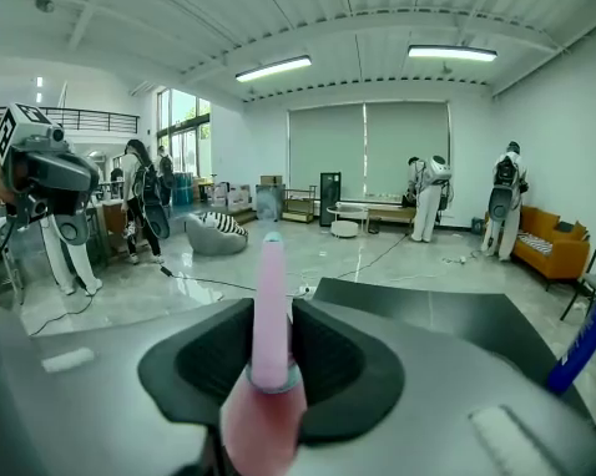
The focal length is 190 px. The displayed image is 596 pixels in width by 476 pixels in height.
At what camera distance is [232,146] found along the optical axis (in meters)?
4.713

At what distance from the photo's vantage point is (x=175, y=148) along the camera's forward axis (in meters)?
5.918

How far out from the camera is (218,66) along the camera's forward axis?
2039mm

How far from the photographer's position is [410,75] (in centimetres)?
261.2

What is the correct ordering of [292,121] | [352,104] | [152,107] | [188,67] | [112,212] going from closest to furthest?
[112,212] → [188,67] → [352,104] → [292,121] → [152,107]

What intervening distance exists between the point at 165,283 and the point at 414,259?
3.015 meters

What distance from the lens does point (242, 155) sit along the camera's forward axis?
15.461 feet

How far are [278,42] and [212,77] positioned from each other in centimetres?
171.2

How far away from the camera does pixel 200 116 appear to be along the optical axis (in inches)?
200.62

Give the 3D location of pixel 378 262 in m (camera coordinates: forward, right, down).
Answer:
(2.386, 1.023, 0.324)

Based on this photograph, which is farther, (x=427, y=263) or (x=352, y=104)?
(x=352, y=104)

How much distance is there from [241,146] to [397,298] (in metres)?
5.304

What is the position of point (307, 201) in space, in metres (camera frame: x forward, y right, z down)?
(4.287, 0.224, -0.837)

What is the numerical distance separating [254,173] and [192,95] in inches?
98.85

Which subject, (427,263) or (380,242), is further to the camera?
(380,242)

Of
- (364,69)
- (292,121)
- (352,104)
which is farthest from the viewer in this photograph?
(292,121)

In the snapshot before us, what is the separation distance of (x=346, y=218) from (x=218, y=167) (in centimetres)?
395.0

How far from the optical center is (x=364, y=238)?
3.251m

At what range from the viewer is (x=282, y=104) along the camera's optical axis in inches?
153.42

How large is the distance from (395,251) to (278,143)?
3.567 m

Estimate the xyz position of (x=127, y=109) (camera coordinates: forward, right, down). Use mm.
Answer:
(5104, -7503, -5542)

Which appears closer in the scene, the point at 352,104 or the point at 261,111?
the point at 352,104

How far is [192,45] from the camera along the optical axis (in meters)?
1.555
